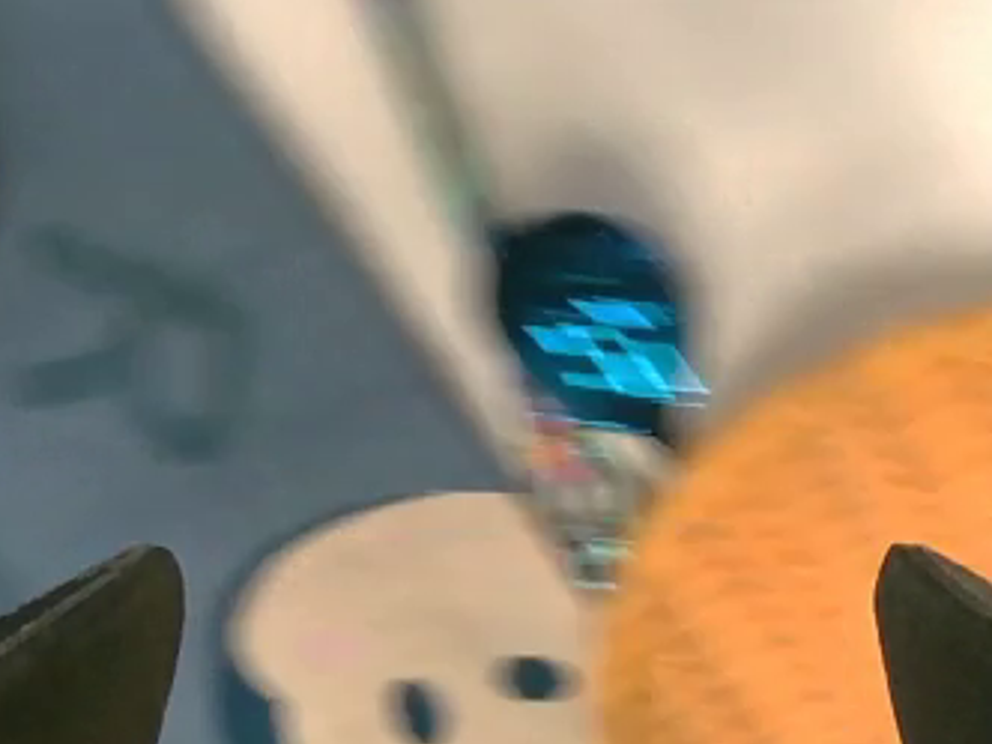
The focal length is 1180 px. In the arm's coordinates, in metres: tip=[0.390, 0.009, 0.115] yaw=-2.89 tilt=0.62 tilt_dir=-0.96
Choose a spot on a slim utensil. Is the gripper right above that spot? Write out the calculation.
Slim utensil: at (587, 324)
Where the gripper would land: (631, 401)
Error right in the image ≈ -0.009 m
Error up in the image ≈ 0.015 m
Image right, in the arm's axes = (cos(yaw), sin(yaw)) = (cos(-2.89), sin(-2.89)) = (-0.969, -0.249)
Image up, in the arm's axes = (-sin(yaw), cos(yaw)) = (0.249, -0.969)
Move = error right × image right + error up × image up = -0.009 × (-0.969, -0.249) + 0.015 × (0.249, -0.969) = (0.012, -0.012) m
New position = tip + move = (0.390, 0.009) + (0.012, -0.012) = (0.402, -0.003) m
Distance to move = √(0.012² + (-0.012)²) = 0.017 m
Lined up (within 0.02 m)? 0.017 < 0.02, so yes
